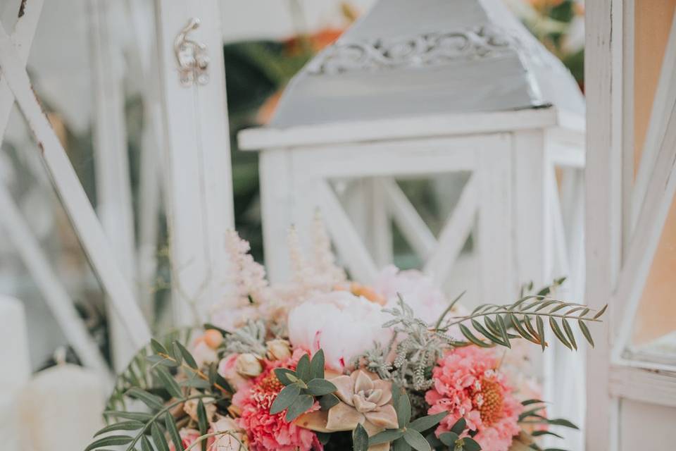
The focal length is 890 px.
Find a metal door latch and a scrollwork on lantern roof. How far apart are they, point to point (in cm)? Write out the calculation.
Metal door latch: at (191, 56), depth: about 85.5 cm
Scrollwork on lantern roof: at (415, 50), depth: about 85.5 cm
Offset across the image: about 21.6 cm
Depth offset = 85.5 - 85.5 = 0.0 cm
Total distance = sqrt(offset across the image^2 + depth offset^2) = sqrt(21.6^2 + 0.0^2) = 21.6 cm
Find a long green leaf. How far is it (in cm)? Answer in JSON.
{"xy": [120, 427], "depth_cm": 69.3}
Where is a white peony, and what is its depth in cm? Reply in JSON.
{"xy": [338, 326], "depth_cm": 67.5}
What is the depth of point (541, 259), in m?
0.816
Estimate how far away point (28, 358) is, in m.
0.838
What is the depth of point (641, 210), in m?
0.722
